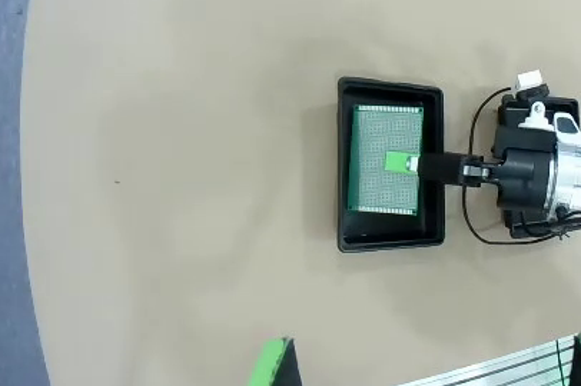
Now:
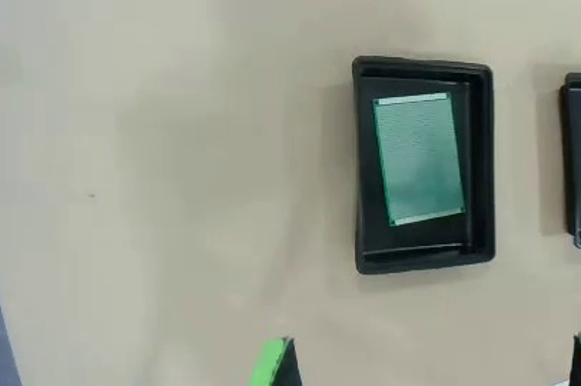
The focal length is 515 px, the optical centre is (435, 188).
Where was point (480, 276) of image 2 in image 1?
[436, 259]
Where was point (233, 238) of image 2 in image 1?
[233, 220]
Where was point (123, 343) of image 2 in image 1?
[136, 308]
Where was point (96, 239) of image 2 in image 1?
[119, 217]
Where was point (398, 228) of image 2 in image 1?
[366, 216]
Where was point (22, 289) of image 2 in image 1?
[49, 259]
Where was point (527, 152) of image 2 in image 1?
hidden
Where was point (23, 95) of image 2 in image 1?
[61, 94]
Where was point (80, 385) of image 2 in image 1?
[95, 345]
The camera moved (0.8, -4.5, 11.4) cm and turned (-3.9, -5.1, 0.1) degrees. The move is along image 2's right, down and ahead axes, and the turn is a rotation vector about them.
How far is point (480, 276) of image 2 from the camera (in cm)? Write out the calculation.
In image 1: (436, 259)
Lens distortion: small
Without the rotation = (436, 259) rotated by (3.9, 5.1, -0.1) degrees = (482, 224)
Parallax in y = 224 - 276 = -52 px
Pixels from centre = 224 - 188 = 36 px
Depth = (focal length × move down - pixels from centre × move ahead) / parallax = (515 × (-4.5) - 36 × 11.4) / (-52) = (-2317.5 - 410.4) / (-52) = -2727.9 / (-52) = 52.5 cm
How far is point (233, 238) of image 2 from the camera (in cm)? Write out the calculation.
In image 1: (233, 220)
Lens distortion: too large to triangulate
Depth ≈ 42.5 cm
